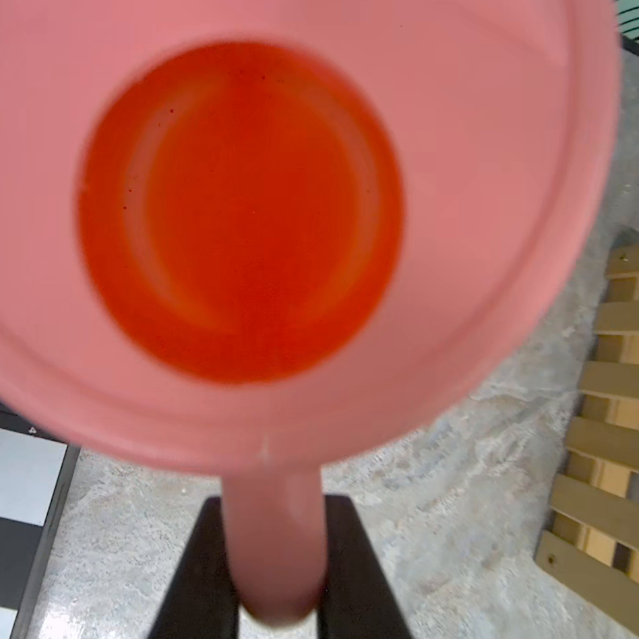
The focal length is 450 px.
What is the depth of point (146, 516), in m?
0.26
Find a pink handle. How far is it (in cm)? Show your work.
Position in the image: (274, 505)
Edges: (227, 552), (326, 544)
Apparent size = sqrt((326 - 227)**2 + (552 - 544)**2) = 99 px
True size ~ 1.4 cm
Distance = focal length * true size / apparent size = 450 * 1.4 / 99 = 6.4 cm
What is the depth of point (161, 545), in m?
0.26
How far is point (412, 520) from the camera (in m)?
0.28
